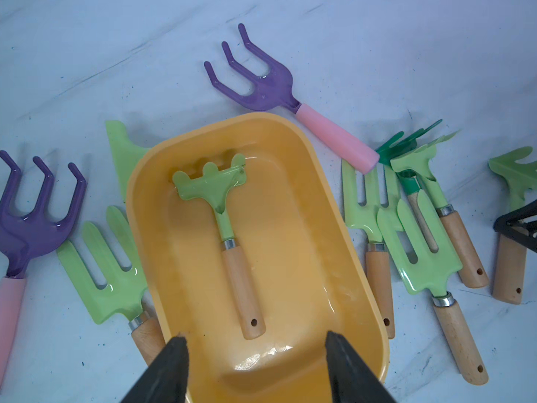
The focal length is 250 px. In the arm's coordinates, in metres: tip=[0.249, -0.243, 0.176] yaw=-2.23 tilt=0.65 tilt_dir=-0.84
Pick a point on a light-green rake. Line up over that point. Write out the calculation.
Light-green rake: at (226, 228)
Going straight down, the gripper lands at: (225, 284)
Offset right in the picture ≈ 0.000 m
Offset up in the picture ≈ 0.052 m
Picture right, in the arm's axes = (cos(yaw), sin(yaw)) = (cos(-2.23), sin(-2.23)) = (-0.612, -0.790)
Picture up, in the arm's axes = (-sin(yaw), cos(yaw)) = (0.790, -0.612)
Move = offset right × picture right + offset up × picture up = 0.000 × (-0.612, -0.790) + 0.052 × (0.790, -0.612) = (0.041, -0.032) m
Target = tip + move = (0.249, -0.243) + (0.041, -0.032) = (0.290, -0.275) m
Length of the move = √(0.041² + (-0.032)²) = 0.052 m
Lined up before moving (within 0.02 m)? 0.052 ≥ 0.02, so no
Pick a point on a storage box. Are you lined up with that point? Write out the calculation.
Storage box: at (306, 251)
Going straight down, the gripper lands at: (225, 284)
Offset right in the picture ≈ 0.084 m
Offset up in the picture ≈ 0.031 m
Picture right, in the arm's axes = (cos(yaw), sin(yaw)) = (cos(-2.23), sin(-2.23)) = (-0.612, -0.790)
Picture up, in the arm's axes = (-sin(yaw), cos(yaw)) = (0.790, -0.612)
Move = offset right × picture right + offset up × picture up = 0.084 × (-0.612, -0.790) + 0.031 × (0.790, -0.612) = (-0.027, -0.085) m
Target = tip + move = (0.249, -0.243) + (-0.027, -0.085) = (0.222, -0.328) m
Length of the move = √((-0.027)² + (-0.085)²) = 0.089 m
Lined up (within 0.02 m)? 0.089 ≥ 0.02, so no
